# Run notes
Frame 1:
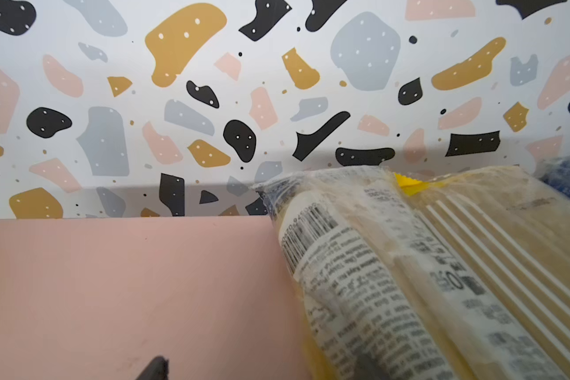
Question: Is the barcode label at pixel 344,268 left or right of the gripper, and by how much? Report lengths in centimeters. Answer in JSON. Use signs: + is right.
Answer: {"right_cm": 3.3}

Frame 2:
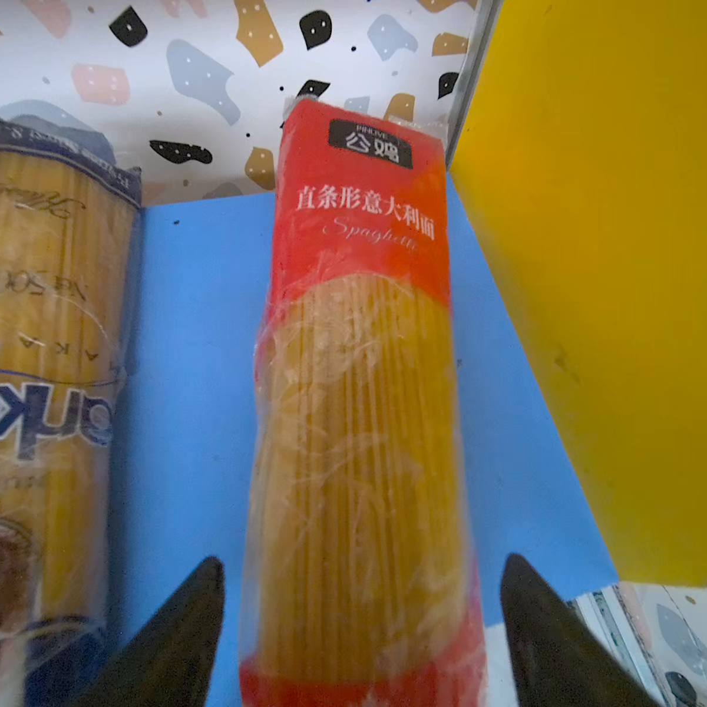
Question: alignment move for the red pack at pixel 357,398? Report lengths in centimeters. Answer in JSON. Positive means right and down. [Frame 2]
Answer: {"right_cm": 0.0, "down_cm": -1.5}

